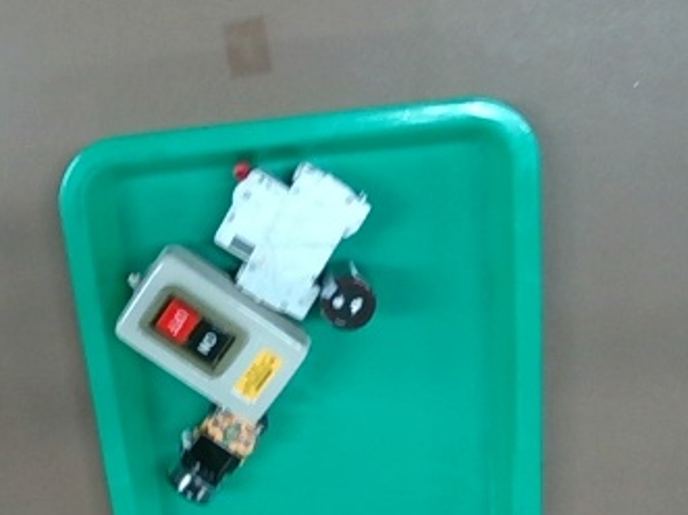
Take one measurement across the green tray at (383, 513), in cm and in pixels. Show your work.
Real size ≈ 25.9 cm
Edge pixels: (95, 397), (538, 360)
Apparent size = √((538 − 95)² + (397 − 360)²) = 445 px
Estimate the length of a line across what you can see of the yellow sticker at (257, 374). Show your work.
Real size ≈ 3.0 cm
Edge pixels: (241, 396), (274, 353)
Apparent size = √((274 − 241)² + (396 − 353)²) = 54 px
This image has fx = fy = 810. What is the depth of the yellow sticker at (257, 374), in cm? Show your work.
Depth = focal length × real size / apparent size = 810 × 3.0 / 54 = 45.0 cm
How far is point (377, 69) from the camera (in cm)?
44.5
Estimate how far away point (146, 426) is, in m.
0.506
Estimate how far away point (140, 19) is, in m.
0.443
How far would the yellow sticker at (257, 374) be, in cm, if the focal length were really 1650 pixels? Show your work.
Depth = focal length × real size / apparent size = 1650 × 3.0 / 54 = 91.7 cm
